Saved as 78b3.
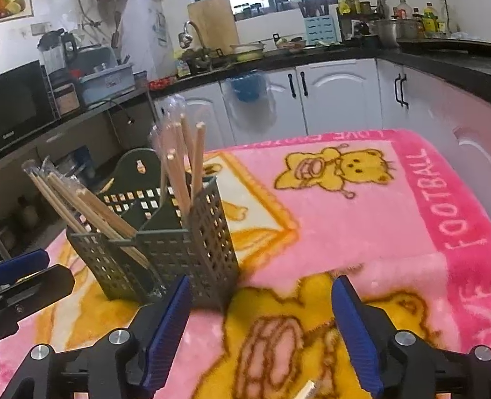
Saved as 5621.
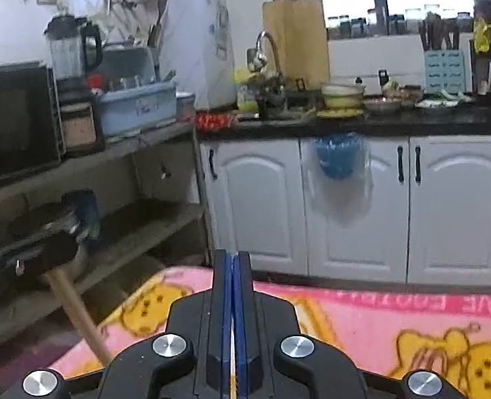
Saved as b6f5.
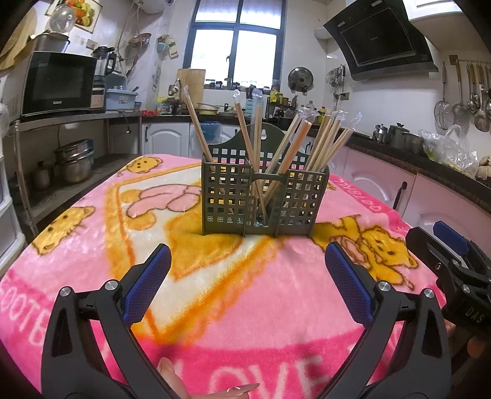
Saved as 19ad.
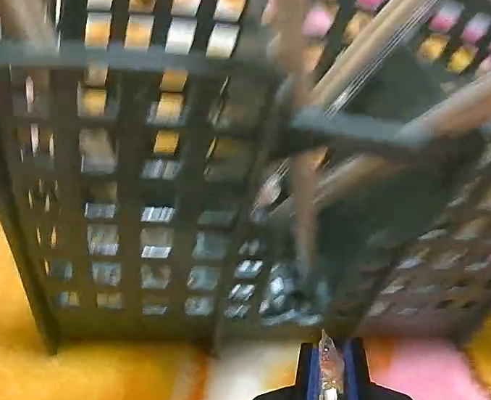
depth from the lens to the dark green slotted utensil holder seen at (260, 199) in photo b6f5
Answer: 268mm.
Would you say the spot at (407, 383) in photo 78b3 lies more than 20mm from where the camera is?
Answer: Yes.
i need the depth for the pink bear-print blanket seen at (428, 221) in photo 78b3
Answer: 315mm.
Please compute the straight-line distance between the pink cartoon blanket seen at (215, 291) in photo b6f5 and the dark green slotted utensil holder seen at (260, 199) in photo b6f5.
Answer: 142mm.
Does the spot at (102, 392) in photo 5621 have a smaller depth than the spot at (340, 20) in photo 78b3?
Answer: Yes.
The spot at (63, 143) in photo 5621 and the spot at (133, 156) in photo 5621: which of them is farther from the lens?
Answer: The spot at (133, 156) in photo 5621.
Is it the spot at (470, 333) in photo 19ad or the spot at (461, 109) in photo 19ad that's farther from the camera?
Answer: The spot at (470, 333) in photo 19ad.
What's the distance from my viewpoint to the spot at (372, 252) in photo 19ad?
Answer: 124mm.
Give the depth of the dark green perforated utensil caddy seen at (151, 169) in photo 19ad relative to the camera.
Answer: 96mm.
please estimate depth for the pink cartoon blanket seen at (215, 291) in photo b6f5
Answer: 176mm.
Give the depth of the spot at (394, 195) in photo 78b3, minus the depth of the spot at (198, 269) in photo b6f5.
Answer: 182mm.
